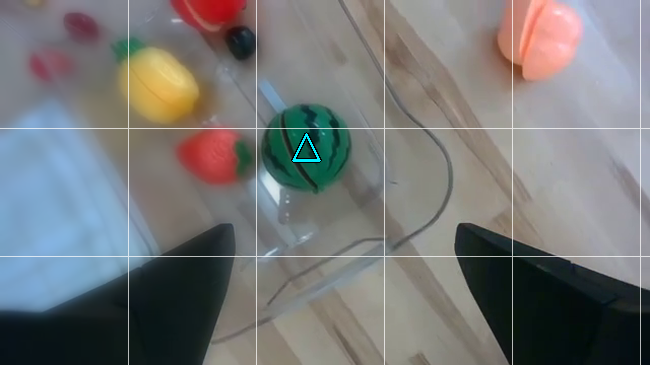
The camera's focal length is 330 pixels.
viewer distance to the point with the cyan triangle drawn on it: 8 inches
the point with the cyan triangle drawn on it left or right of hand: left
